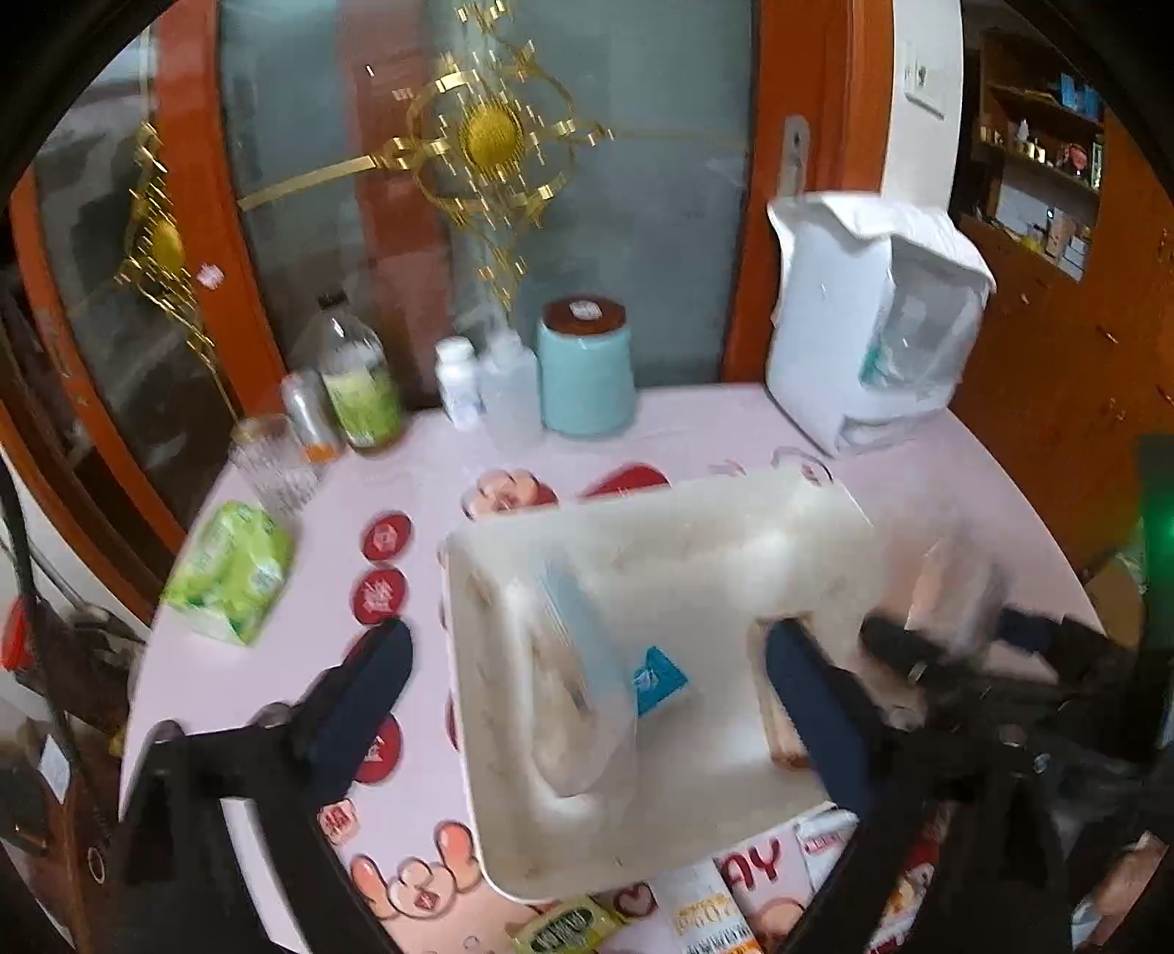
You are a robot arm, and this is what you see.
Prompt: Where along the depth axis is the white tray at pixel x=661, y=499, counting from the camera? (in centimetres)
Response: about 33 centimetres

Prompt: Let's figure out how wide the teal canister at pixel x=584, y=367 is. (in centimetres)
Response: about 10 centimetres

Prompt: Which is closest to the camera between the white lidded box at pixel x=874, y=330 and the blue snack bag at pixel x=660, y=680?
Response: the blue snack bag

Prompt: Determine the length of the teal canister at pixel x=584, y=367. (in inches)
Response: about 6 inches

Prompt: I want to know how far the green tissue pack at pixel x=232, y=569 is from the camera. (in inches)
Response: about 13 inches

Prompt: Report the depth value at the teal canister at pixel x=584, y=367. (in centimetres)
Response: about 44 centimetres

